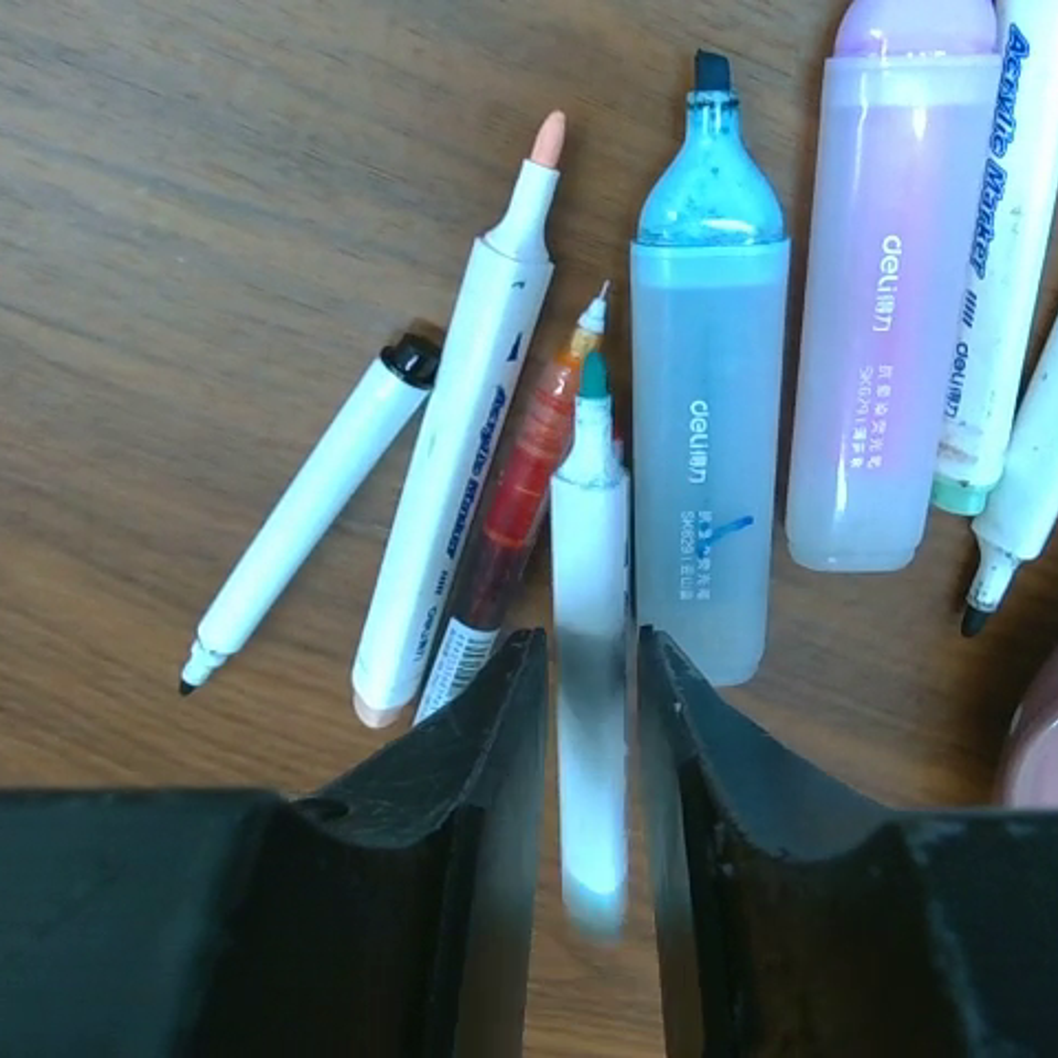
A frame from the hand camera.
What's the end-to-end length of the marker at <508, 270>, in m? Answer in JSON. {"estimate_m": 0.112}
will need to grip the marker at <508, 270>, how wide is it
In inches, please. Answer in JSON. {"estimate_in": 0.5}
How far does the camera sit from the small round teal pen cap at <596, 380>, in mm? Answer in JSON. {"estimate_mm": 129}
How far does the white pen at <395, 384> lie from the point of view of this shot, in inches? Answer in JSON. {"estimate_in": 5.5}
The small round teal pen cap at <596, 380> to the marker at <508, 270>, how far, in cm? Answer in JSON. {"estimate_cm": 2.2}
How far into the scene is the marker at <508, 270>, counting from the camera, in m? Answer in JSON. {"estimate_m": 0.131}
